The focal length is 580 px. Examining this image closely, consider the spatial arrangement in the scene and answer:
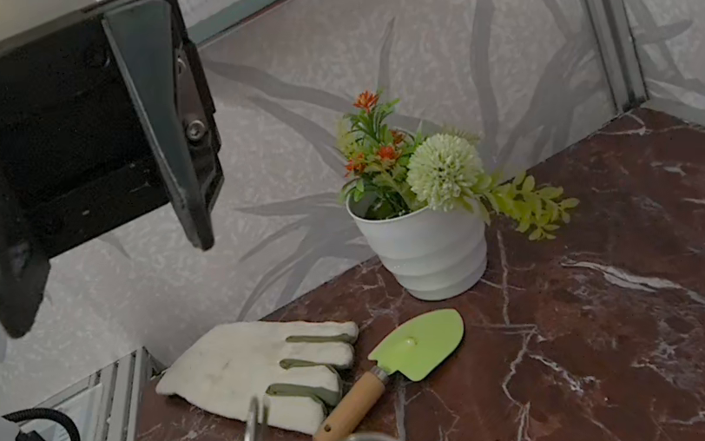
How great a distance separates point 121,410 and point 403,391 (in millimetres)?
377

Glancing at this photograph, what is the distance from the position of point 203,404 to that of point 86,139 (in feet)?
1.698

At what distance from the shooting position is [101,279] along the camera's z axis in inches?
30.20

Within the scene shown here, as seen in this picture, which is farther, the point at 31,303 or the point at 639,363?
the point at 639,363

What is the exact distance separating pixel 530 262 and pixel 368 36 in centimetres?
31.4

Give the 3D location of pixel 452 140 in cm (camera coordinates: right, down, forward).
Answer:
(8.3, -6.8, 55.1)

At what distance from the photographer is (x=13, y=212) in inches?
6.49

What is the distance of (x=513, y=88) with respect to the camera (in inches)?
32.38

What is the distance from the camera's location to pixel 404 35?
29.77 inches

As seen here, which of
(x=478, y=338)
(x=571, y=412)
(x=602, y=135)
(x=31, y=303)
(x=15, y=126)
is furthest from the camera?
(x=602, y=135)

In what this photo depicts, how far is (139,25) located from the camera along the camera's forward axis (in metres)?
0.164

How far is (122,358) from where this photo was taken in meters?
0.814

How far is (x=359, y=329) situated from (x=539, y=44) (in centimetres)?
42.1

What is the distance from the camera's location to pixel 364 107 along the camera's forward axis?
2.030ft

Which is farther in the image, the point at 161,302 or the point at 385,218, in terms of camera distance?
the point at 161,302

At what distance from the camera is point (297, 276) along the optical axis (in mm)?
846

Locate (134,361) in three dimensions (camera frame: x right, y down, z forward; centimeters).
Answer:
(-31.2, 18.8, 80.0)

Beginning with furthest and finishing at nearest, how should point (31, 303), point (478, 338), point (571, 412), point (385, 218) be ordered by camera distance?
point (385, 218) → point (478, 338) → point (571, 412) → point (31, 303)

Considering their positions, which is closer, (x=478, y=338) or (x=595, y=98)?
(x=478, y=338)

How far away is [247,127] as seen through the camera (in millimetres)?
744

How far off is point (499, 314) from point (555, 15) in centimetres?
39.7

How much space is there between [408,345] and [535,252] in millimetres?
165

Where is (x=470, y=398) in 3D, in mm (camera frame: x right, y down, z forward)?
(93, 140, 543)
